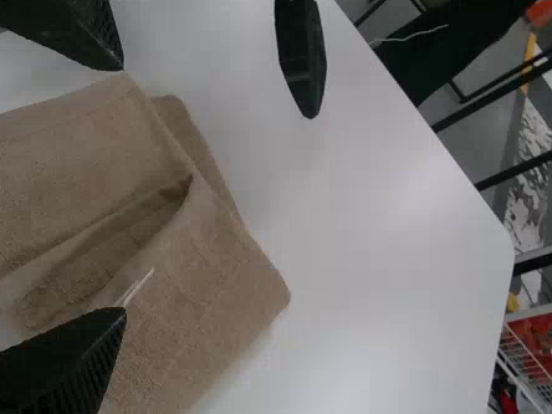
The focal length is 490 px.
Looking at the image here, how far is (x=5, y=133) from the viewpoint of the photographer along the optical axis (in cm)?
33.8

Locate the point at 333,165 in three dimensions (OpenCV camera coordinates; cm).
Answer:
(6.7, -4.8, 56.3)

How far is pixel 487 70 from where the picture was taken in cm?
350.5

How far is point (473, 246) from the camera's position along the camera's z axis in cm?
69.0

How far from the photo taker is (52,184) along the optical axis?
34.2 centimetres

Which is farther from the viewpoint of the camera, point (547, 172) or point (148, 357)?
point (547, 172)

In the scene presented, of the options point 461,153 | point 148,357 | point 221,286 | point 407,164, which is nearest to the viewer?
point 148,357

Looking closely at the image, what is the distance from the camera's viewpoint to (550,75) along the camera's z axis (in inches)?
180.11

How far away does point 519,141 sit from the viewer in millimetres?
3363

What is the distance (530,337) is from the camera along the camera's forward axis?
1381mm

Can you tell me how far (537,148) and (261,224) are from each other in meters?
3.685

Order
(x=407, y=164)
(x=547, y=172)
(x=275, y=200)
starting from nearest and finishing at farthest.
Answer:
(x=275, y=200) < (x=407, y=164) < (x=547, y=172)

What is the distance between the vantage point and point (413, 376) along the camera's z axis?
51.0 cm

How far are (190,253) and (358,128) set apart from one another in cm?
34.2

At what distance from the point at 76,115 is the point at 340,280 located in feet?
0.939

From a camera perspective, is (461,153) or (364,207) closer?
(364,207)

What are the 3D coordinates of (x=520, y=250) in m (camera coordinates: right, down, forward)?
(1.384, 0.249, 2.679)

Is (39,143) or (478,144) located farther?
(478,144)

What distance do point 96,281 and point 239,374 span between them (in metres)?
0.135

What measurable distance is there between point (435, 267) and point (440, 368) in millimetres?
127

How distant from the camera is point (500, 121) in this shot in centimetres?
328.3

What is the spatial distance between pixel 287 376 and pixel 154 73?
0.294 meters

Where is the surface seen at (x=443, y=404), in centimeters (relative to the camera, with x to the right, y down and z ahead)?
(18.0, 21.3, 52.0)
